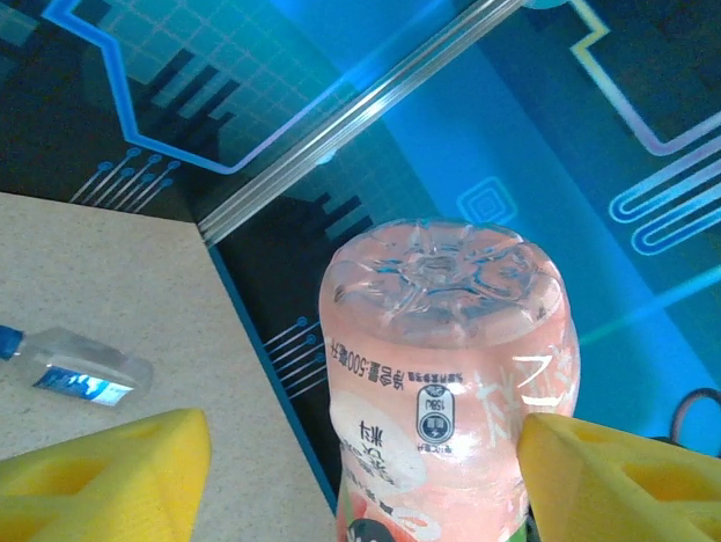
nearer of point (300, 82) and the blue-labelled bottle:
The blue-labelled bottle
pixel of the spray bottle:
Can't see any spray bottle
